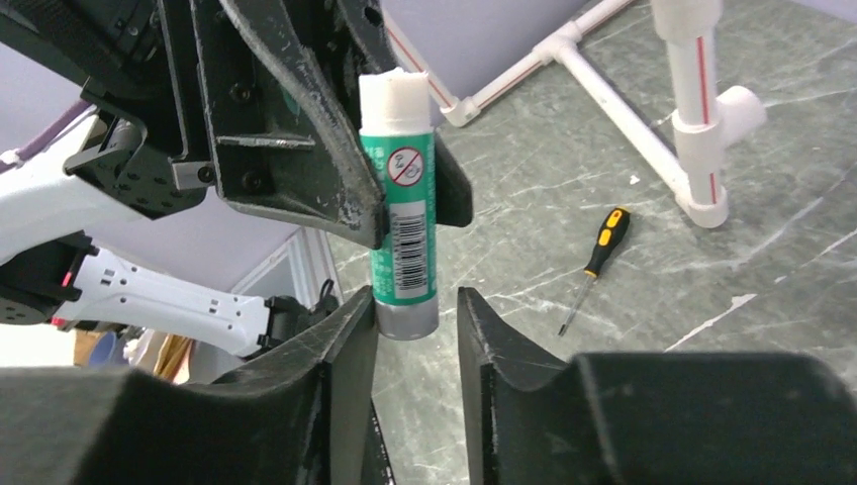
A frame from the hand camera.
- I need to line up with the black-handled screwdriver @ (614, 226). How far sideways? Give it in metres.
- right by 0.202 metres
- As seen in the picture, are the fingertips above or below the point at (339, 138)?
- below
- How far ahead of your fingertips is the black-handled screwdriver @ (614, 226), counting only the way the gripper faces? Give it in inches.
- 9.5 inches
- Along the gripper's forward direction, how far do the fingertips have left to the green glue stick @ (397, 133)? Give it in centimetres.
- 0.8 centimetres
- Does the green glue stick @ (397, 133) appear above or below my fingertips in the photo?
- above
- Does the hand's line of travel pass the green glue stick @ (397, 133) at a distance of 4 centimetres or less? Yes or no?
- no
